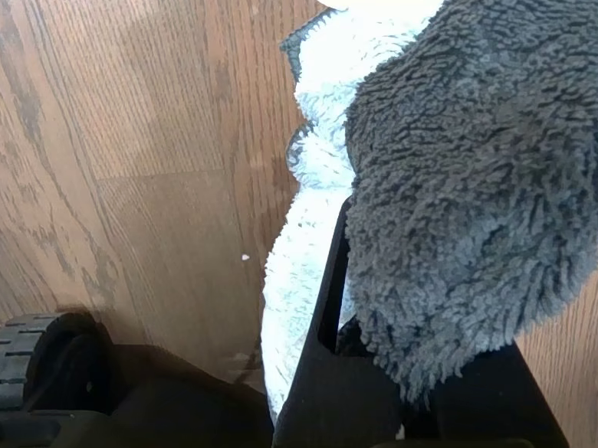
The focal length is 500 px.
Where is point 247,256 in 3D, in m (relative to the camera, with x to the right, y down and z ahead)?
(-0.054, 0.032, 0.519)

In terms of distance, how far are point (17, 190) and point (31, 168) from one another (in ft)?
0.100

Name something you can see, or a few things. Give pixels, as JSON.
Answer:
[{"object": "cloth", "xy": [504, 150]}]

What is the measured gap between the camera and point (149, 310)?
1.828 ft

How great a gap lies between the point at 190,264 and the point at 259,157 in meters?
0.141

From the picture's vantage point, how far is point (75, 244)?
20.82 inches

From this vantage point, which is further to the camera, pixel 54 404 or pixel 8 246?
pixel 8 246

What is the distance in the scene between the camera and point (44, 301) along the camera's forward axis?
563 millimetres

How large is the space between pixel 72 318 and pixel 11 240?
103 mm

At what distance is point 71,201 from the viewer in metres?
0.509

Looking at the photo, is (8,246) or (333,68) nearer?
(333,68)

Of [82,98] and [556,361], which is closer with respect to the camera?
[82,98]

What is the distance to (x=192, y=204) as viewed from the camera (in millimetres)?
499

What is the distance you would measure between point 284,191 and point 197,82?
0.415 ft

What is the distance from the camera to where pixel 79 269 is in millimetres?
541

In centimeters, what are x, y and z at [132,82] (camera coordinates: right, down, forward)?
(-14.9, -12.8, 45.3)

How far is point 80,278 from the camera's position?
0.547 meters

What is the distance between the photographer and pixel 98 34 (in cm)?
43.9
